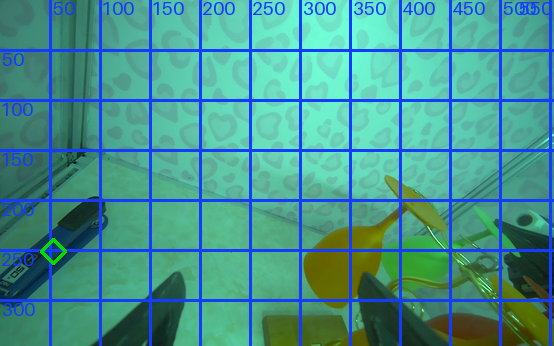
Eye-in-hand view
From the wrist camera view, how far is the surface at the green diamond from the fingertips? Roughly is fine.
Distance is 36 centimeters.
